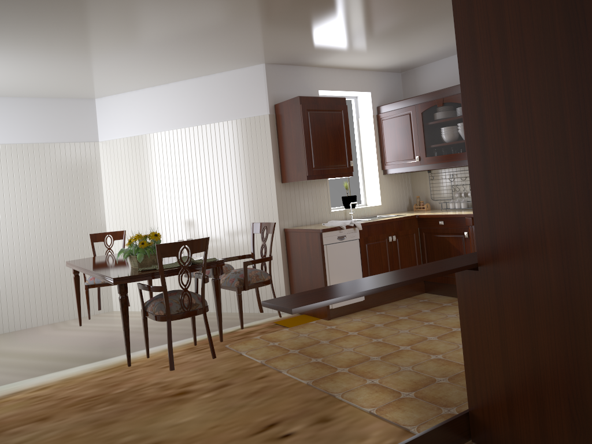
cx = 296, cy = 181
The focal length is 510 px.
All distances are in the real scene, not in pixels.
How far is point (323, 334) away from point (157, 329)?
1692 mm

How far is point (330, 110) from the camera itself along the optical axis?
191 inches

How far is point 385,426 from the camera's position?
2481 mm

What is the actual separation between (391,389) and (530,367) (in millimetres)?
1074

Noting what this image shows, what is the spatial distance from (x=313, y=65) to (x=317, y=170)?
1236 millimetres

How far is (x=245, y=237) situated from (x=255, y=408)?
2.41 meters

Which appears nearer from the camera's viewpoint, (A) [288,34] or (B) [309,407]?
(B) [309,407]

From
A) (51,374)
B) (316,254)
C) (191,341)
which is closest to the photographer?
(51,374)

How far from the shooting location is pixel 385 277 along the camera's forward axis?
2.03 metres

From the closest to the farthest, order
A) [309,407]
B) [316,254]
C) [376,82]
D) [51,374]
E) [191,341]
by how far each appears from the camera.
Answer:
[309,407]
[51,374]
[191,341]
[316,254]
[376,82]

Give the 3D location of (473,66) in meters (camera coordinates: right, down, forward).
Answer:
(0.73, -0.47, 2.12)

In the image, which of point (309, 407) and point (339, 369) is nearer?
point (309, 407)

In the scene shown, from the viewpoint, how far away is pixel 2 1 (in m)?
3.01

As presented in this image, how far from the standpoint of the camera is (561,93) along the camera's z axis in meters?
1.82

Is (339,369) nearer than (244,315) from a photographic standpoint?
Yes

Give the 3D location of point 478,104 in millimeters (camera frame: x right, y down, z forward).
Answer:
(752, -317, 2108)

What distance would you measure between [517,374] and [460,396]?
0.78m

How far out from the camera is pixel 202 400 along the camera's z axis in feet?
9.88

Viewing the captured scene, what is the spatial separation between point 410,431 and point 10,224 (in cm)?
465

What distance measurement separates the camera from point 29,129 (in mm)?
5511

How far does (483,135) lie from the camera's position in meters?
2.10

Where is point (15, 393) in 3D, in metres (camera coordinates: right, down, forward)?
(-1.88, 1.43, 3.42)

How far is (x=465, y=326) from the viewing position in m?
2.24
